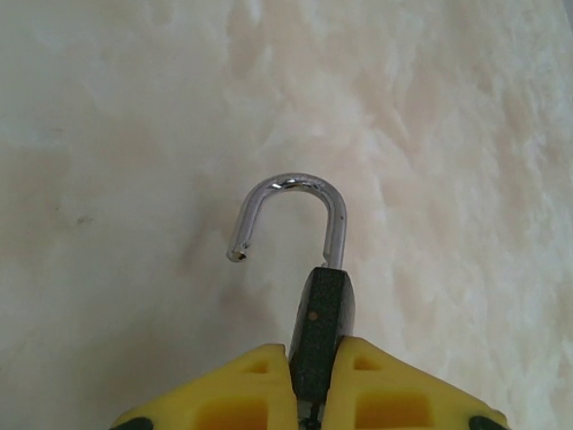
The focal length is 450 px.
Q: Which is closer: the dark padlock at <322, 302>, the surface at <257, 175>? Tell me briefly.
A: That would be the dark padlock at <322, 302>.
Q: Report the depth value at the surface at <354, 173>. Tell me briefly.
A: 178 millimetres or so.
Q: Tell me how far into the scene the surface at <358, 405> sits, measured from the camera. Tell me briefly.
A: It's about 71 millimetres away.
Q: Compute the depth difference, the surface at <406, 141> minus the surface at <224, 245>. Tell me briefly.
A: 72 millimetres farther.
